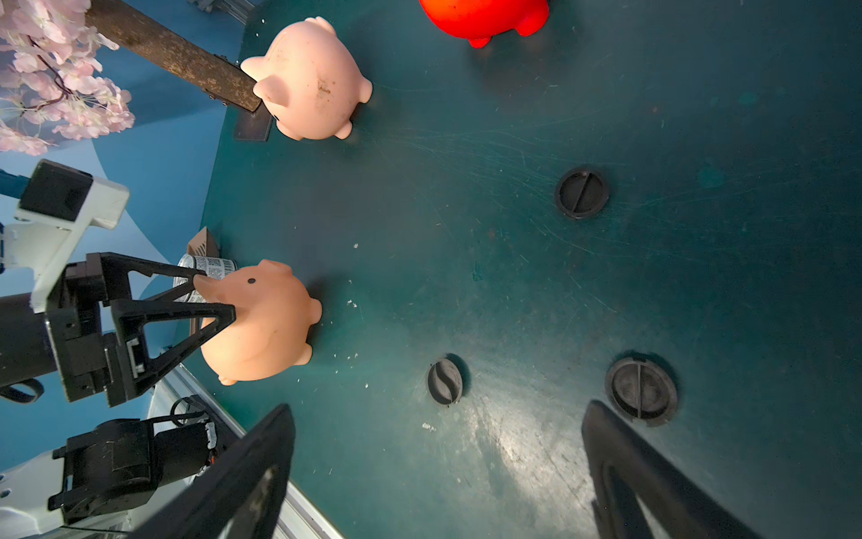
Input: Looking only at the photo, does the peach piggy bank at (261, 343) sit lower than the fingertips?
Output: No.
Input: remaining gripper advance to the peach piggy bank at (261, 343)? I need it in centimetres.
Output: 17 centimetres in the pointing direction.
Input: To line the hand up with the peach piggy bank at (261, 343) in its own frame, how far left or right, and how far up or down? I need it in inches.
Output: Go 7 inches left and 5 inches down.
